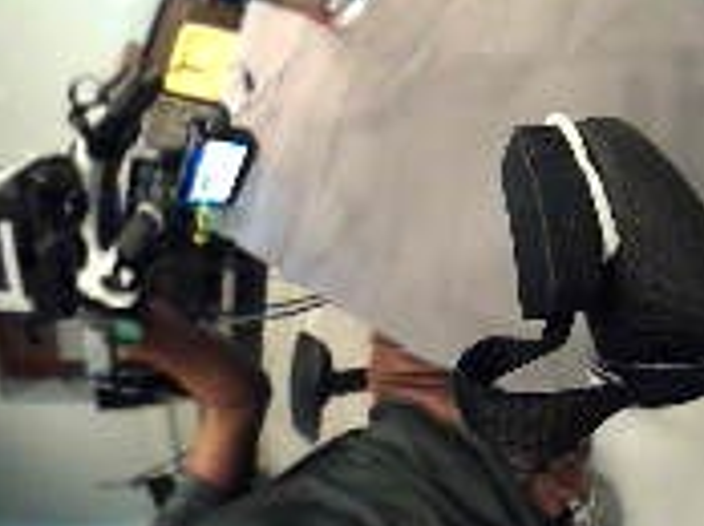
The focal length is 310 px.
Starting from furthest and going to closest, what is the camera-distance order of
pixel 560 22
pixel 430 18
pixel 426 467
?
1. pixel 426 467
2. pixel 430 18
3. pixel 560 22

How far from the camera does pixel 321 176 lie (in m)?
0.346

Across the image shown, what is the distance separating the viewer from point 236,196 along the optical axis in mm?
541

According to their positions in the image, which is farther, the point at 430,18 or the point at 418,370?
the point at 418,370

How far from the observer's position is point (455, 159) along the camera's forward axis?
21.7cm

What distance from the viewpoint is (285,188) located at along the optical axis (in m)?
0.408

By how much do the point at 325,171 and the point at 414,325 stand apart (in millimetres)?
197

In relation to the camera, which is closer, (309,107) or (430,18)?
(430,18)

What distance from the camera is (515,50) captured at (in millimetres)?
175

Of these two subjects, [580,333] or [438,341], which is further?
[438,341]

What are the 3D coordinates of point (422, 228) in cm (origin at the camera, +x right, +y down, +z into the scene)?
(5.5, -2.6, 23.9)

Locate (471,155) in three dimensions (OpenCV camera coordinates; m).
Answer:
(0.087, -0.077, 0.206)

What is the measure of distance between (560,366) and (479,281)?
0.075 metres

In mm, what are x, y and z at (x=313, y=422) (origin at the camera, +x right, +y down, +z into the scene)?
(-73, 289, 547)

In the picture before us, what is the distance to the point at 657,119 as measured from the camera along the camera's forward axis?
11.2 centimetres

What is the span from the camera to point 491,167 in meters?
0.195

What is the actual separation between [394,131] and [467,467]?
0.365 metres

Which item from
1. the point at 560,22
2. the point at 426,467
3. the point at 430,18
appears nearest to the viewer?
the point at 560,22

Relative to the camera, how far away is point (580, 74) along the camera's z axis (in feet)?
0.471

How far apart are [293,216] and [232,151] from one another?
0.640 feet

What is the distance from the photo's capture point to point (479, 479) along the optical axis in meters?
0.292

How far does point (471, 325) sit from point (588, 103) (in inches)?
6.58
